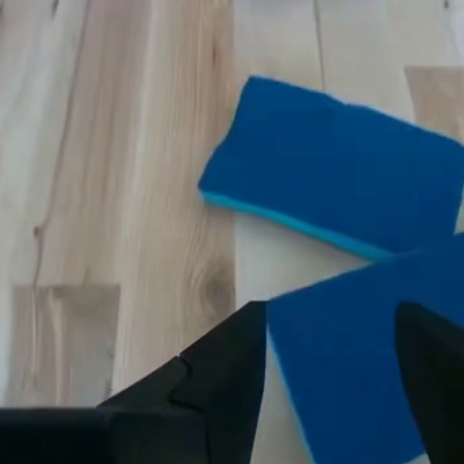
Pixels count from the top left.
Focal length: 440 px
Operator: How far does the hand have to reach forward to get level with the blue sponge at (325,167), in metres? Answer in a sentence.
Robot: Only counting the approach direction, the blue sponge at (325,167) is forward of the fingertip plane by 0.086 metres.
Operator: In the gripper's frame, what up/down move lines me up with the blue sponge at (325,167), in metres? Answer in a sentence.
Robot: The up/down move of the end effector in its own frame that lines it up with the blue sponge at (325,167) is 0.025 metres up.
